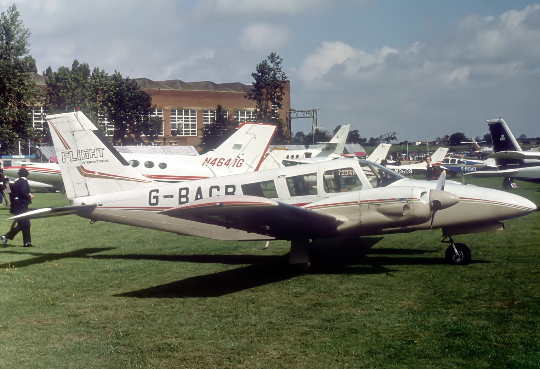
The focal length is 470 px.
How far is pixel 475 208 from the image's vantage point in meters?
8.79

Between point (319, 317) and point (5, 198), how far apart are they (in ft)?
67.0

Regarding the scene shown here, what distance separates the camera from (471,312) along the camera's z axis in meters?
6.20

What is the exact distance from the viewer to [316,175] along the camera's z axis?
30.9 ft

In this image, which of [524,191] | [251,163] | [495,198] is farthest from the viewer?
[524,191]

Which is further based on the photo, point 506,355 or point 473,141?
point 473,141

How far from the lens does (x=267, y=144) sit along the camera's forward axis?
1959 centimetres

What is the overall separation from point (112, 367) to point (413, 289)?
15.6ft

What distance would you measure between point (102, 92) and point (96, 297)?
76.0m

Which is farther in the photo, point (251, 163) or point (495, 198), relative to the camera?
point (251, 163)

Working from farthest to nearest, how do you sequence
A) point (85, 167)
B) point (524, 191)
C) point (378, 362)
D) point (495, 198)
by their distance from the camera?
1. point (524, 191)
2. point (85, 167)
3. point (495, 198)
4. point (378, 362)

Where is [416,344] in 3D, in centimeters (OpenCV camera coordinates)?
(162, 177, 518)

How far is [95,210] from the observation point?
10.5m

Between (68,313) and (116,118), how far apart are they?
75864 millimetres

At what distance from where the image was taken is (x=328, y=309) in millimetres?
6637

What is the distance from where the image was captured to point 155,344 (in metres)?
5.39

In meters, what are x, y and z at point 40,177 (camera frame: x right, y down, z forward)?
(-13.25, -0.38, 27.01)

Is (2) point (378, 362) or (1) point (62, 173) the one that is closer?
(2) point (378, 362)

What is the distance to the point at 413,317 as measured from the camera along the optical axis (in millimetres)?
6094

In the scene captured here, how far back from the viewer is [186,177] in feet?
64.4

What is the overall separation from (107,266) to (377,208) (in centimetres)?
572

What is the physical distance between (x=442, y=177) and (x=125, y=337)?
638cm

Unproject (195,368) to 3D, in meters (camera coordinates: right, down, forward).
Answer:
(-0.74, 1.85, 4.70)
